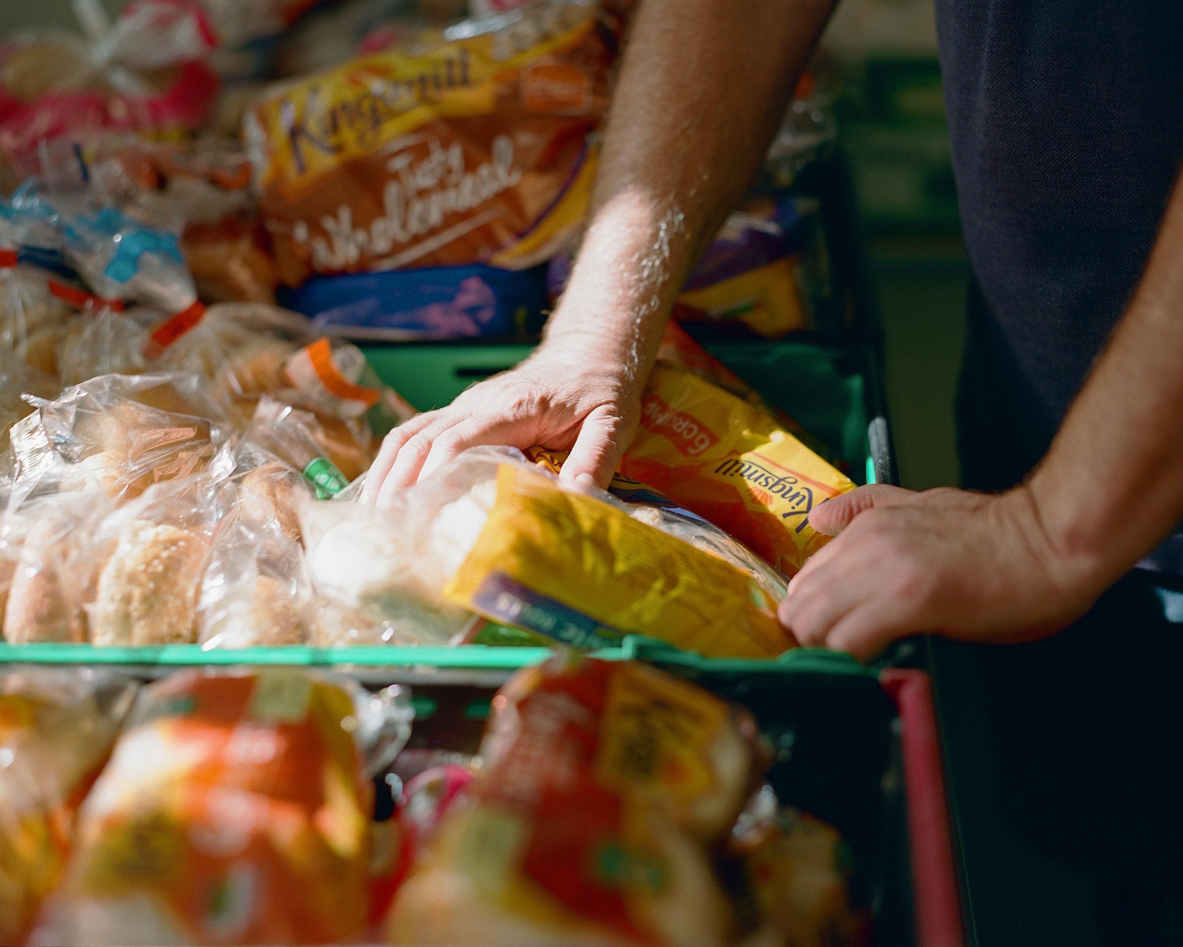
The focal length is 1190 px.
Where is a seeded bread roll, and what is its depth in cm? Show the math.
Pixel: (149, 587)
Opposite edges: (120, 644), (180, 529)
Size in the image = √((180 - 120)² + (644 - 529)²) = 130 px
Real size ≈ 7.2 cm
Distance = focal length × real size / size in the image = 1190 × 7.2 / 130 = 65.9 cm
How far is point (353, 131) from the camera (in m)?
1.055
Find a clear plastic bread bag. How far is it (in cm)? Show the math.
Pixel: (135, 429)
Opposite edges: (43, 426), (227, 433)
Size in the image = √((227 - 43)² + (433 - 426)²) = 184 px
Real size ≈ 12.2 cm
Distance = focal length × real size / size in the image = 1190 × 12.2 / 184 = 78.9 cm
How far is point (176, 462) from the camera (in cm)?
77.8
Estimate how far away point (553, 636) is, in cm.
61.3
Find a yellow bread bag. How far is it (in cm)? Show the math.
Pixel: (605, 576)
Opposite edges: (477, 538), (792, 639)
Size in the image = √((792 - 477)² + (639 - 538)²) = 331 px
Real size ≈ 17.2 cm
Distance = focal length × real size / size in the image = 1190 × 17.2 / 331 = 61.8 cm
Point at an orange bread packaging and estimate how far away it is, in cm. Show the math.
Pixel: (731, 465)
Opposite edges: (644, 402), (826, 538)
Size in the image = √((826 - 644)² + (538 - 402)²) = 227 px
Real size ≈ 15.3 cm
Distance = focal length × real size / size in the image = 1190 × 15.3 / 227 = 80.2 cm
